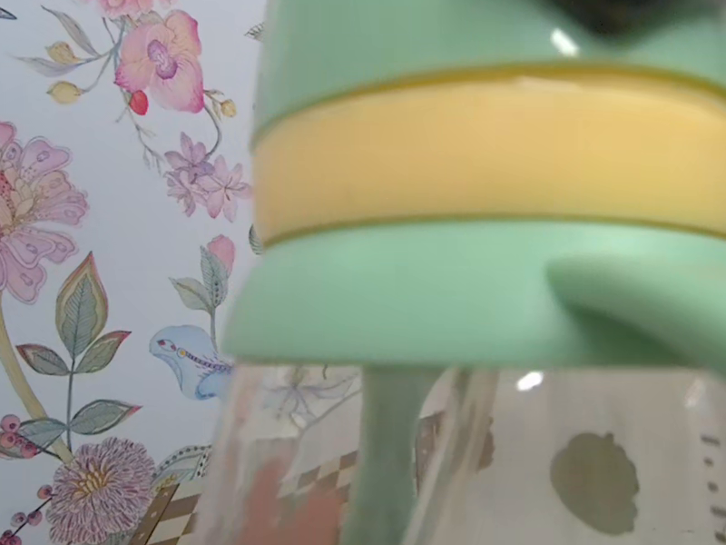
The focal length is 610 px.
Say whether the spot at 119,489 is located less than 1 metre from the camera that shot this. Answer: Yes
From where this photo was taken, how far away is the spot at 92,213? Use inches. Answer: ~24.9 inches
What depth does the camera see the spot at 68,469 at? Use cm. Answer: ~62.6 centimetres
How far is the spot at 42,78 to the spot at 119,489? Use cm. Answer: ~35.1 centimetres
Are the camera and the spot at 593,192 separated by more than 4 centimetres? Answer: Yes
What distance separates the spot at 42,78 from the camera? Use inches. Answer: ~23.6 inches
